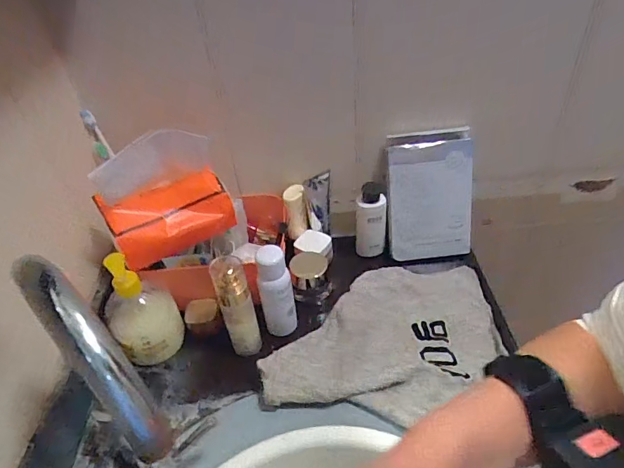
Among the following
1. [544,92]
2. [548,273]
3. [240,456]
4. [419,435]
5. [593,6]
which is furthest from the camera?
[548,273]

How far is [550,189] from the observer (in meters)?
0.727

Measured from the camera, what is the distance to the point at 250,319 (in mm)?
558

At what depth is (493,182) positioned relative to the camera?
2.298ft

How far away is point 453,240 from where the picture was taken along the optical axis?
0.690 m

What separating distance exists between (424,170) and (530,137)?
161 millimetres

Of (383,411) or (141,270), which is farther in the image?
(141,270)

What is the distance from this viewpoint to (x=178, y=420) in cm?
53.3

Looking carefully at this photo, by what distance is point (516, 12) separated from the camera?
458 mm

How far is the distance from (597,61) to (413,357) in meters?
0.469

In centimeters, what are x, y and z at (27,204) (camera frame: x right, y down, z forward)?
(-37.4, -3.9, 56.7)

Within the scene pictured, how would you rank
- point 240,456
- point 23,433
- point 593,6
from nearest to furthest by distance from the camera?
point 23,433, point 240,456, point 593,6

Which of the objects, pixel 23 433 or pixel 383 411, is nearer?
pixel 23 433

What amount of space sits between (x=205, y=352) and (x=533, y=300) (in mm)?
635

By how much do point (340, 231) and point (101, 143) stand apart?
0.402 m

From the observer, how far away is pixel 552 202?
0.744m

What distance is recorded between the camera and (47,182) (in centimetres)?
57.6

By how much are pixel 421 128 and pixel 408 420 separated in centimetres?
39.7

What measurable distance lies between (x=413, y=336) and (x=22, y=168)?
0.557 metres

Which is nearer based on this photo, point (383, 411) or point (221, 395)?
point (383, 411)

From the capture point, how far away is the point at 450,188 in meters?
0.663

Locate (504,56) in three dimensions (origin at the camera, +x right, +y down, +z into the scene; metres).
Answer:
(0.235, -0.217, 0.528)

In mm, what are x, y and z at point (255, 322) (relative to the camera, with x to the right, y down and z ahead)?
(-74, 116, 566)
